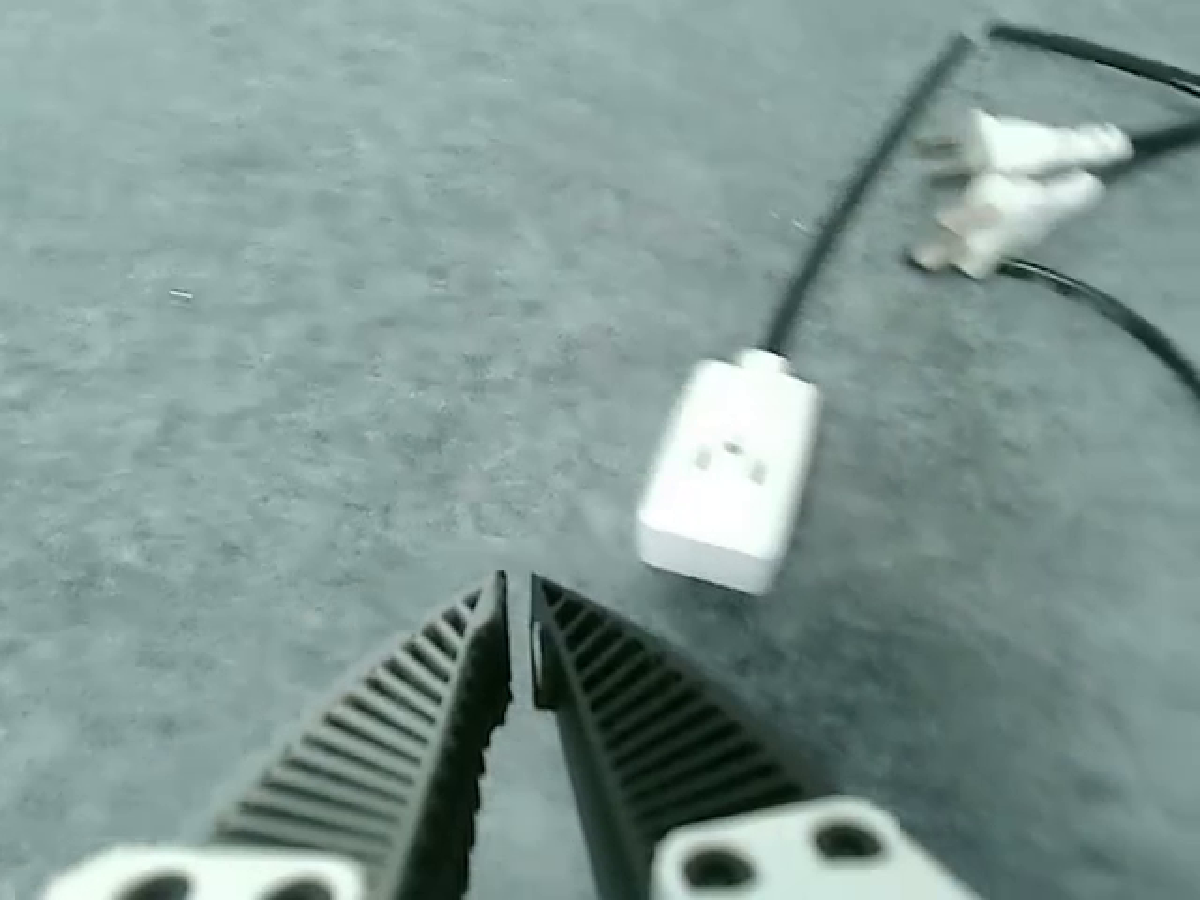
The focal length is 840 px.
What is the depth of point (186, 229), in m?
0.254
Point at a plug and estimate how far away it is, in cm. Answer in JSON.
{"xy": [722, 495], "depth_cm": 17.3}
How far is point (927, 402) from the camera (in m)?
0.205
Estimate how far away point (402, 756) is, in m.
0.087
